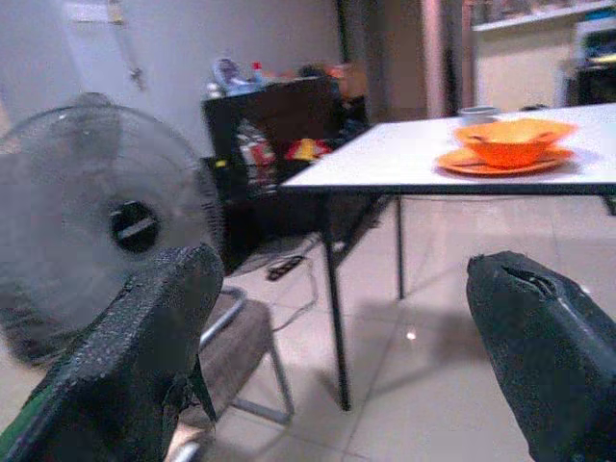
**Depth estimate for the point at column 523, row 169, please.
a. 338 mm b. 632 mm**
b

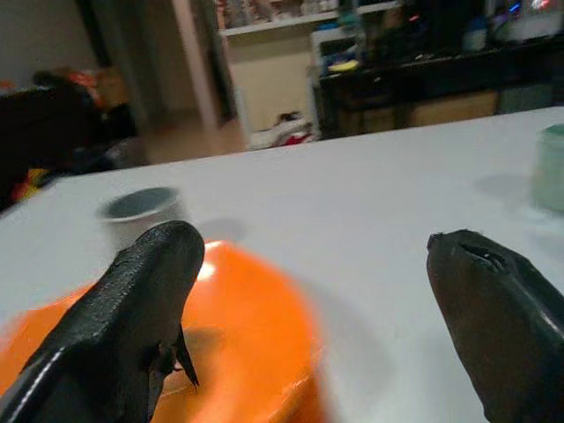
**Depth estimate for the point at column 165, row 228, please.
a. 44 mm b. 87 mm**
b

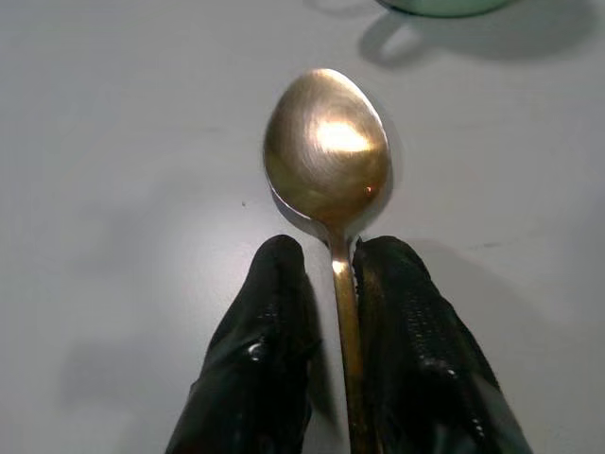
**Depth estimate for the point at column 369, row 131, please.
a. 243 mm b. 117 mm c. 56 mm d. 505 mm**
b

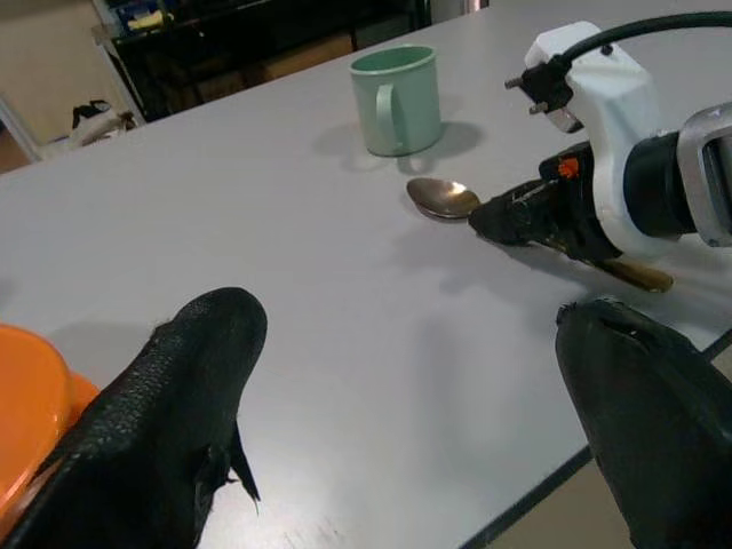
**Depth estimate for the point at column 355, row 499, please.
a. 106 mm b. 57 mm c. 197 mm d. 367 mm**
c

